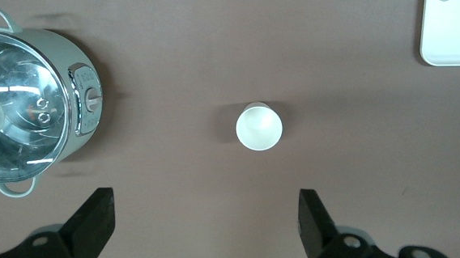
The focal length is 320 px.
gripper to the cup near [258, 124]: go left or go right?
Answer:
For the cup near [258, 124], it's right.
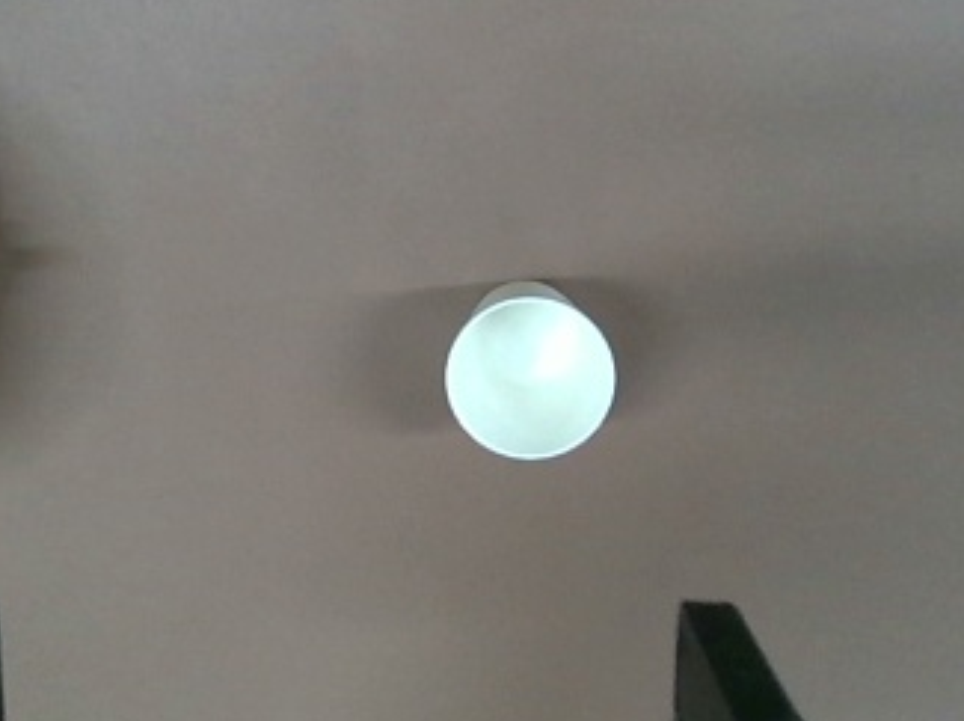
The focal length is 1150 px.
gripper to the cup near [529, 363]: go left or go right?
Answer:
For the cup near [529, 363], it's right.
